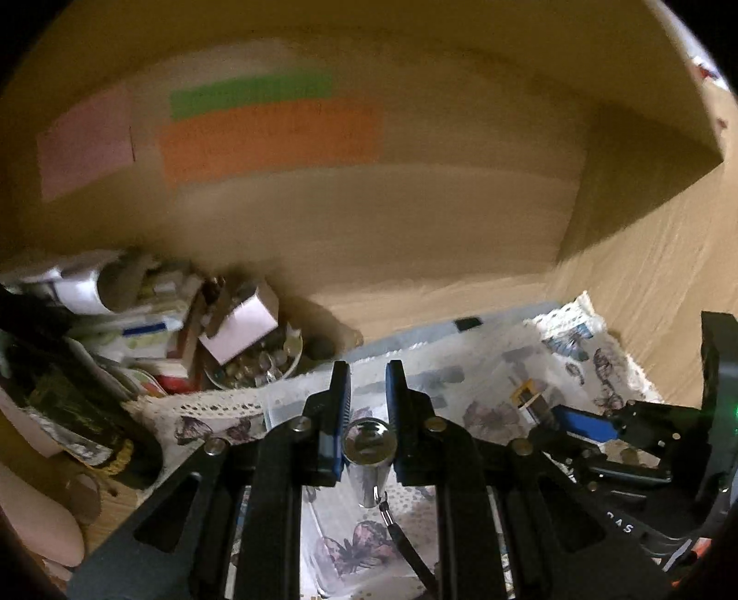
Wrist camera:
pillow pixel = Not in frame
the point at (560, 291) depth value (mm) = 390
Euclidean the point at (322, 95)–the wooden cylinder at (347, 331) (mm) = No wooden cylinder in this image
silver metal cylinder in frame = Yes
